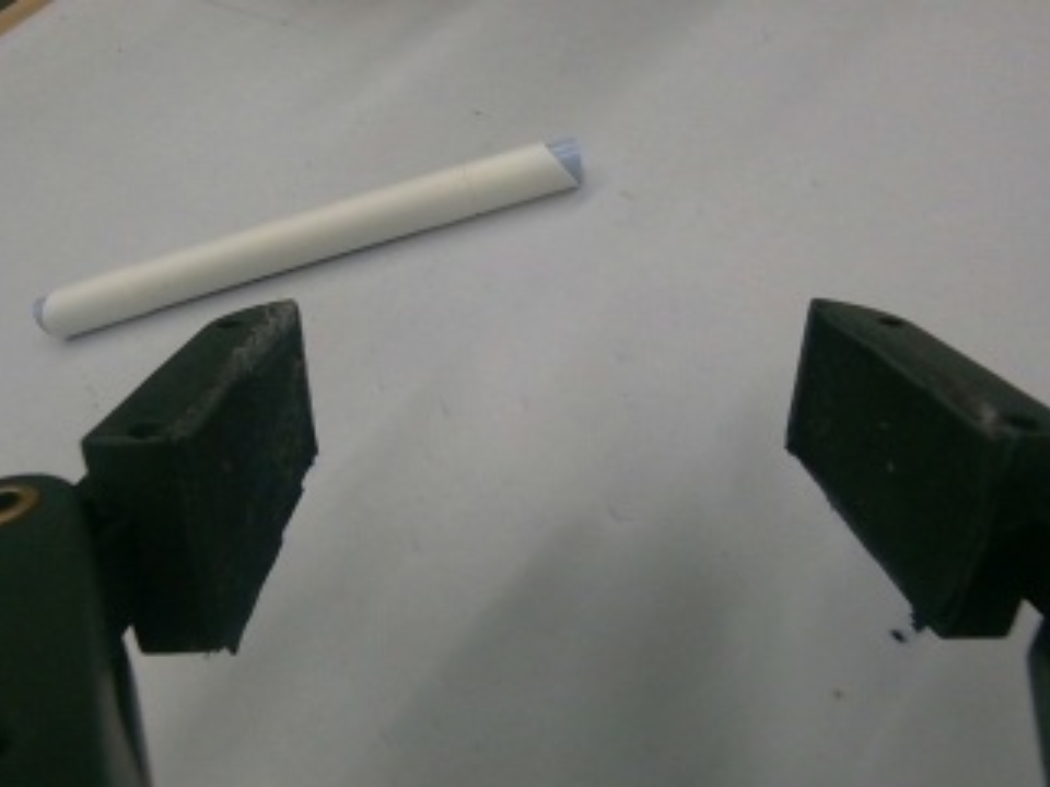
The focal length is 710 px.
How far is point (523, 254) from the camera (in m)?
0.17
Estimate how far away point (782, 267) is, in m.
0.15
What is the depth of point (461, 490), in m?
0.14
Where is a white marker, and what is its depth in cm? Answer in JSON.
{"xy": [536, 172], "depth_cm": 17.2}
